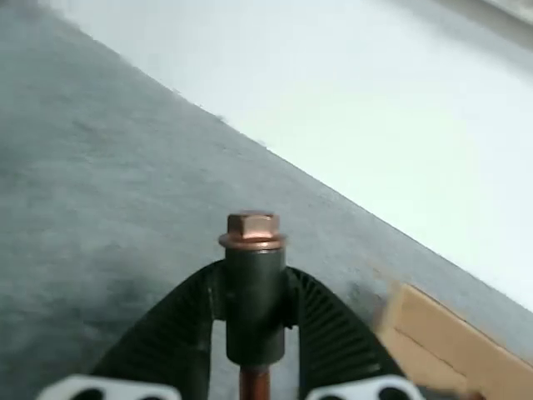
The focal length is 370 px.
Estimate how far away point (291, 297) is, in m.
0.117
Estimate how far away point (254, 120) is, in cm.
46.2
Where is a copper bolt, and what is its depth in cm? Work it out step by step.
Position in the image: (252, 229)
Endpoints: (251, 212), (251, 250)
Apparent size = 250 - 212 = 38 px
Physical size: about 1.2 cm
Distance = focal length * physical size / apparent size = 370 * 1.2 / 38 = 11.7 cm
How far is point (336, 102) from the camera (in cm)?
41.8
